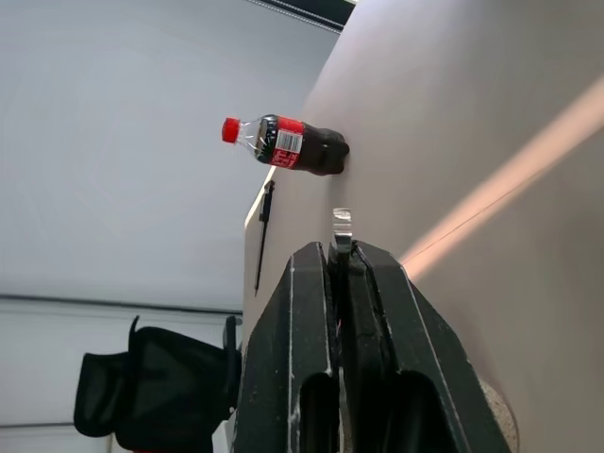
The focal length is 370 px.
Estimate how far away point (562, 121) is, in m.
0.197
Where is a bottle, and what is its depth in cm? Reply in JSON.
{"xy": [277, 141], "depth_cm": 41.0}
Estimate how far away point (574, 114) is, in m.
0.191
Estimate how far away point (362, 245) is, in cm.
8.4
